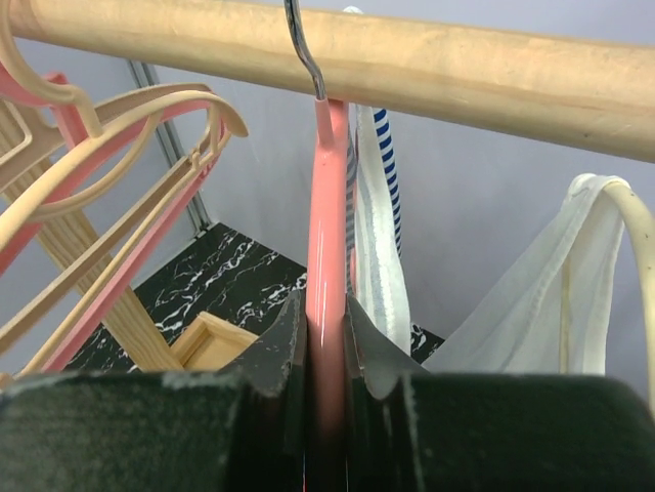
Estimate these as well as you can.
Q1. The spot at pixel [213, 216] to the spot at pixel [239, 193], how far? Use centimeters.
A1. 17.1 centimeters

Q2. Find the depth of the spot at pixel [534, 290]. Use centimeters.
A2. 27.0 centimeters

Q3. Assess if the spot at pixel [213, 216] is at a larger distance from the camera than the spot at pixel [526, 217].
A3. yes

